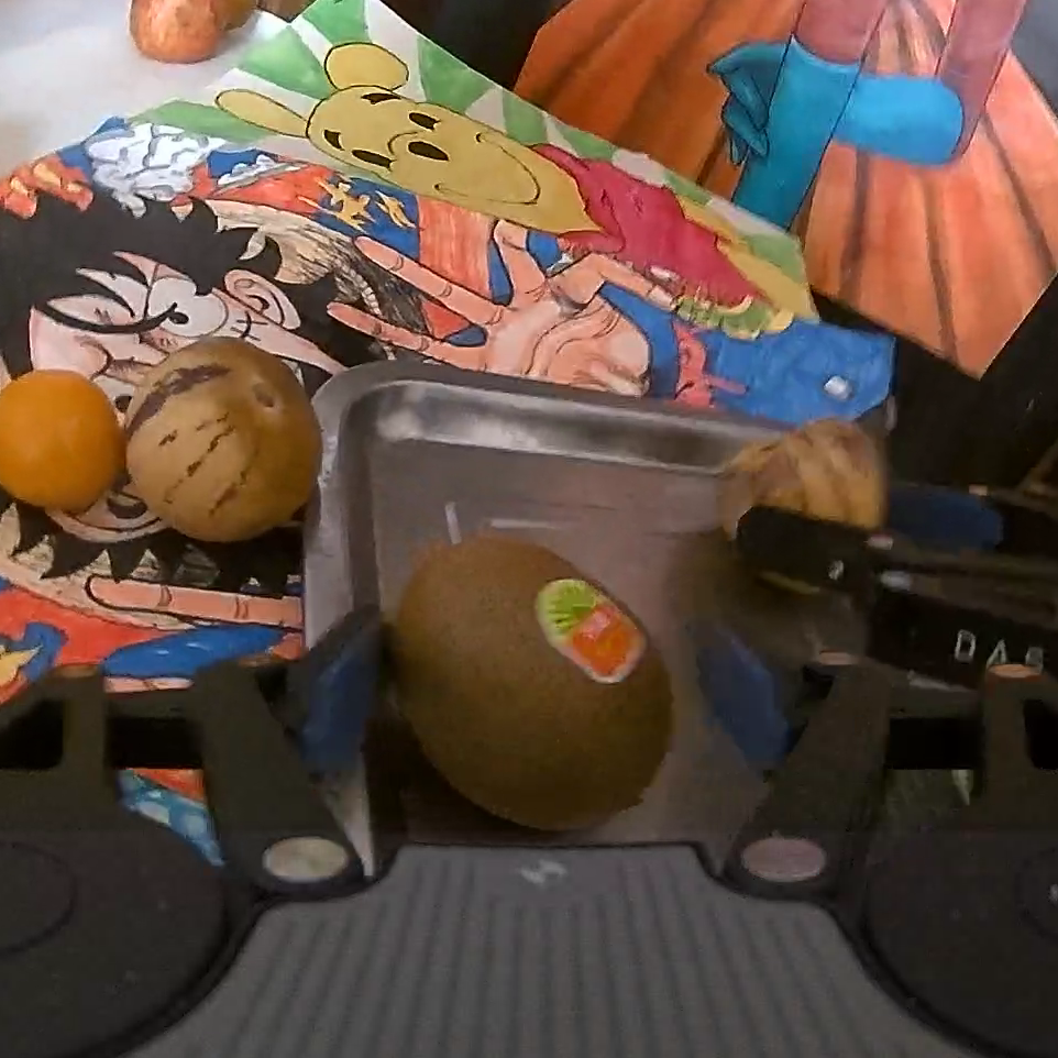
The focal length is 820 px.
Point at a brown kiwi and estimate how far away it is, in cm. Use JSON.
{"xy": [533, 680], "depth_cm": 12.5}
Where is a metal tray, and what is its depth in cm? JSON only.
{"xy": [517, 421], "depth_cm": 25.9}
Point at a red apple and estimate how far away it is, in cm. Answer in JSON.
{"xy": [176, 14], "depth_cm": 38.5}
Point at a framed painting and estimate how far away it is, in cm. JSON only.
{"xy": [869, 102], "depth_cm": 67.9}
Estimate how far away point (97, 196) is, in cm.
27.0
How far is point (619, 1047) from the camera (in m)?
0.040
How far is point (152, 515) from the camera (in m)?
0.183
